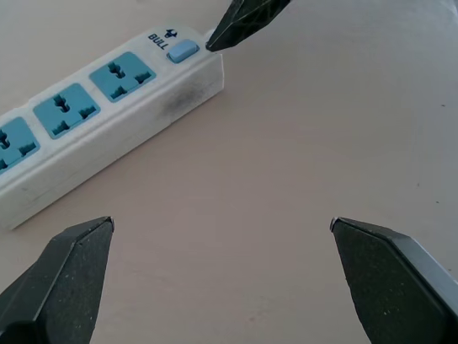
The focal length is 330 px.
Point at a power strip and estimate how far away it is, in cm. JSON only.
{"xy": [18, 163], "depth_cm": 19.1}
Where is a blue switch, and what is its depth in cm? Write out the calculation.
Pixel: (187, 46)
Endpoints: (169, 58), (194, 42)
Size in the image = √((194 - 169)² + (58 - 42)²) = 30 px
Actual size ≈ 1.9 cm
Distance from the camera = focal length · actual size / size in the image = 330 · 1.9 / 30 = 20.9 cm
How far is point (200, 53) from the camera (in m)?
0.21
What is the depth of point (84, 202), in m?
0.21
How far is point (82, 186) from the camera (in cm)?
22.0
